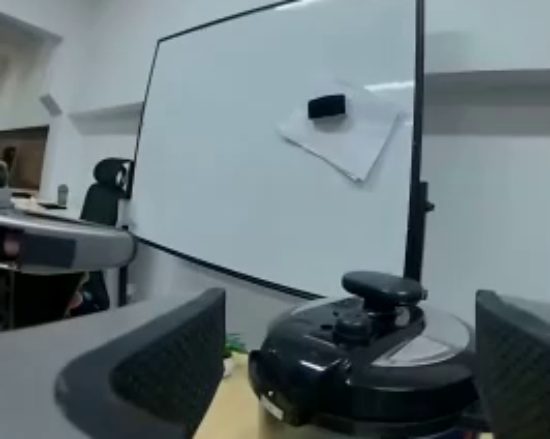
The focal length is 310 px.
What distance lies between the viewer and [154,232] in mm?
1241

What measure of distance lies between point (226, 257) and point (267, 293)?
0.351m

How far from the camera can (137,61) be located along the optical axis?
66.98 inches

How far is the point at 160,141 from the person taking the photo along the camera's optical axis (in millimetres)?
1220

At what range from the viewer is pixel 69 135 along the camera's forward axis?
2.415 m

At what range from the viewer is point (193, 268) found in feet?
5.095

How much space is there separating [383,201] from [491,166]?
399mm

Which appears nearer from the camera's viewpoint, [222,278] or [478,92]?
[478,92]

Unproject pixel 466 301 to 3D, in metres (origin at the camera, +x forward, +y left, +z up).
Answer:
(0.835, -0.553, -0.270)

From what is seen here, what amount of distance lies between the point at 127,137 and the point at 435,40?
187.0 centimetres

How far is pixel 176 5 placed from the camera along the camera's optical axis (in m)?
1.497

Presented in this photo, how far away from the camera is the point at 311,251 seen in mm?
813

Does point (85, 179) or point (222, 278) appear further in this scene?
point (85, 179)

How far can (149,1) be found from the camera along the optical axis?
1694 millimetres

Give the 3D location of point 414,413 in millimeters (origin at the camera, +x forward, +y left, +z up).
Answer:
(229, -103, -163)

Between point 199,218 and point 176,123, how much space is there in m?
0.381

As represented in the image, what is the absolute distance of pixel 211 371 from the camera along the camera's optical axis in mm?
95

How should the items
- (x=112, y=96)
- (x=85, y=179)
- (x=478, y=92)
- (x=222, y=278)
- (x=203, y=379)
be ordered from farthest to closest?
(x=85, y=179), (x=112, y=96), (x=222, y=278), (x=478, y=92), (x=203, y=379)

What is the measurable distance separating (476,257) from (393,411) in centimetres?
76.4

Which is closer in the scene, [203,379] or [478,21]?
[203,379]

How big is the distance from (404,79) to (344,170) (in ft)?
0.880

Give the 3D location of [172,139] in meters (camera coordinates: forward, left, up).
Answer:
(1.168, 0.395, 0.287)

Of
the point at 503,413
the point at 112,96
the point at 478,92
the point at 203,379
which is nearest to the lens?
the point at 503,413
